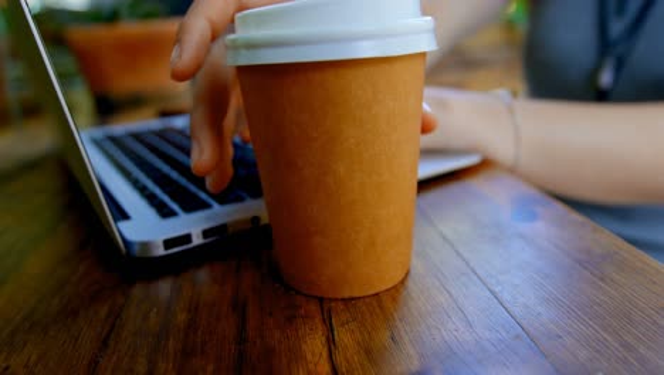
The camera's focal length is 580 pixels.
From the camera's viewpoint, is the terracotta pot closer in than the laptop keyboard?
No.
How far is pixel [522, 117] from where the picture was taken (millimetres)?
Roughly 331 mm.
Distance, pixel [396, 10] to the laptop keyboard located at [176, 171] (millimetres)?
Roughly 175 mm.
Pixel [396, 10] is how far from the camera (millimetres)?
Roughly 189 mm.
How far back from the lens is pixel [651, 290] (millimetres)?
Roughly 207 mm.
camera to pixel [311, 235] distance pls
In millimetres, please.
Roughly 209 mm.
